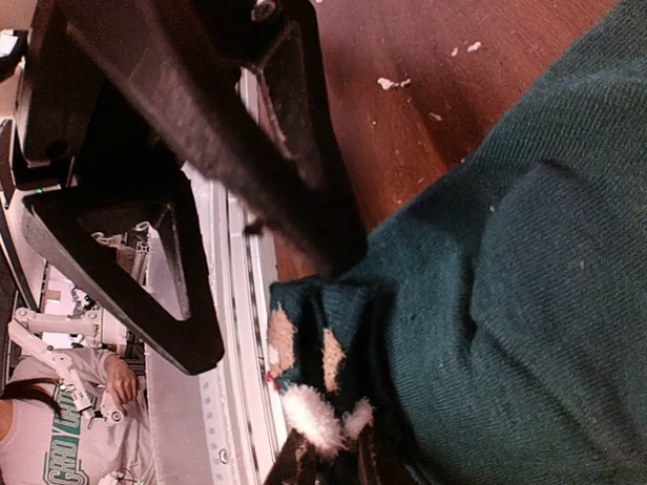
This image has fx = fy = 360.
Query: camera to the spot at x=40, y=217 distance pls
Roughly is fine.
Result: 82 mm
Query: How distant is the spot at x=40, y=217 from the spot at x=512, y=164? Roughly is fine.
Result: 123 mm
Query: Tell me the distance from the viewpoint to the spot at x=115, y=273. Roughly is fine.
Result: 92 mm
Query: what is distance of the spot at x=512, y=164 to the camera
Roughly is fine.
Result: 64 mm
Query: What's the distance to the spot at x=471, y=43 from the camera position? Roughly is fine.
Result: 84 mm
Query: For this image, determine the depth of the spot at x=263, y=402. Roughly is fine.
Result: 162 mm
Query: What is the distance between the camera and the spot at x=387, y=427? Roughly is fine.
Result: 78 mm
